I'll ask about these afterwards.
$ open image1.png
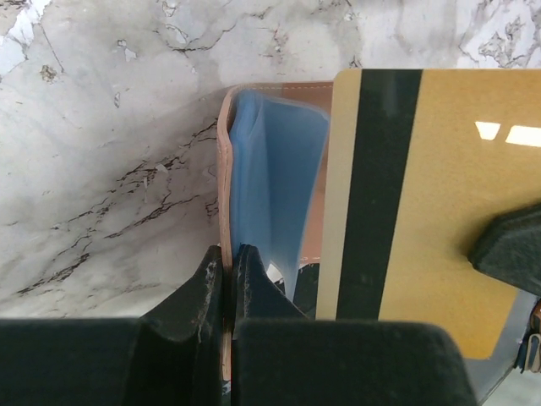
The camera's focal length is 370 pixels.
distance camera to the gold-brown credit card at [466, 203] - 4 in.
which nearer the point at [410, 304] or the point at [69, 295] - The point at [410, 304].
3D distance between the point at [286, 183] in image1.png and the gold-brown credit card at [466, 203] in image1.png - 3 in.
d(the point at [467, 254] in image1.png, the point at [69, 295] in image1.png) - 6 in.
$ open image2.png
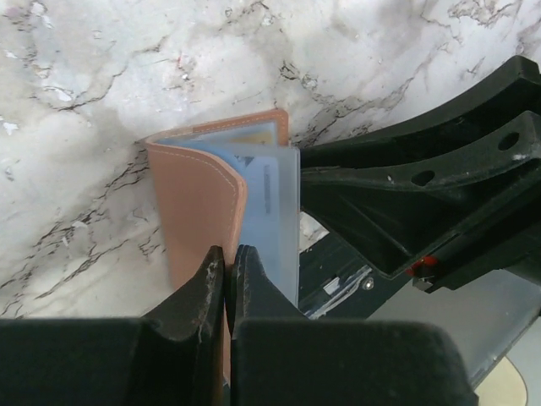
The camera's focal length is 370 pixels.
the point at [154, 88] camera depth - 6 in.
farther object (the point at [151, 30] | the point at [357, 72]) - The point at [357, 72].
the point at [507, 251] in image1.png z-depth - 4 in.
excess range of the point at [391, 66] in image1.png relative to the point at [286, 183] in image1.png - 4 in.
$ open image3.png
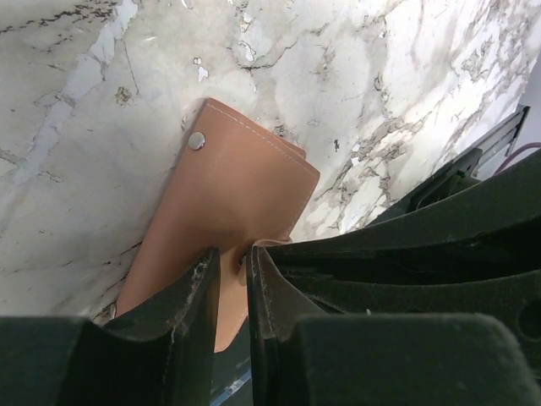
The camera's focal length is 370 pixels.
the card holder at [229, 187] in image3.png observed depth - 5 in.
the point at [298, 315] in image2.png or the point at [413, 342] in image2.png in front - The point at [413, 342] in image2.png.
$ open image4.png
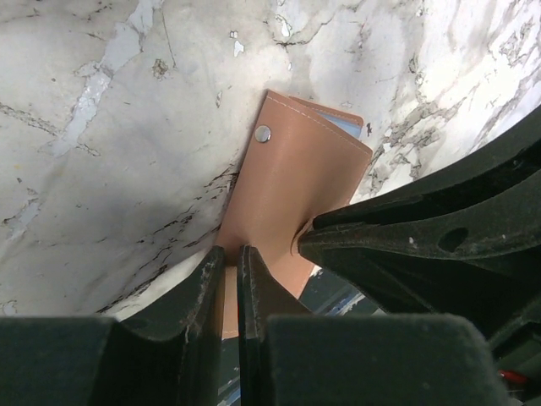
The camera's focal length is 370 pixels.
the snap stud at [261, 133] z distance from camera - 5 in.
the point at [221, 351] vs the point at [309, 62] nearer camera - The point at [309, 62].
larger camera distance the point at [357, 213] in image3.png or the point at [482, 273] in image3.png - The point at [357, 213] in image3.png.
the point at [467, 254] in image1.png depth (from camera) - 4 in.
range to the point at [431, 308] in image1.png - 4 in.
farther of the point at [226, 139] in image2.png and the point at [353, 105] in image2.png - The point at [353, 105] in image2.png.
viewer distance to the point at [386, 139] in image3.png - 11 in.
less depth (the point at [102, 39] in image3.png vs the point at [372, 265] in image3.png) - The point at [102, 39] in image3.png.
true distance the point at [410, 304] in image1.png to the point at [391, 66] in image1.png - 7 in.
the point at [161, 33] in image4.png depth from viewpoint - 4 in.
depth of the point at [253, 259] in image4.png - 5 in.
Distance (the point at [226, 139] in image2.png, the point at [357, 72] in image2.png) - 4 in.
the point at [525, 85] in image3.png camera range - 23 in.
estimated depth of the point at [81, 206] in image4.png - 4 in.
